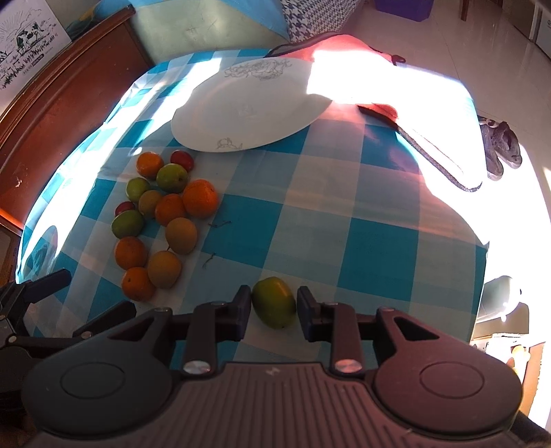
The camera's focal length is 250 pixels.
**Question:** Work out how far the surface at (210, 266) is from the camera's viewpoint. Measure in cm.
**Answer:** 20.3 cm

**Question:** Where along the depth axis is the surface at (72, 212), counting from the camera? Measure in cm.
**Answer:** 28.7 cm

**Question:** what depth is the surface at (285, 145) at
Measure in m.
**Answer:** 0.243 m

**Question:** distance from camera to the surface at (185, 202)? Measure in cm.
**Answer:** 20.8 cm

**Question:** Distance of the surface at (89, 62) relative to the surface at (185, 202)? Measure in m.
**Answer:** 0.403 m

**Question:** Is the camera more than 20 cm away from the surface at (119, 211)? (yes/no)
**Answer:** Yes

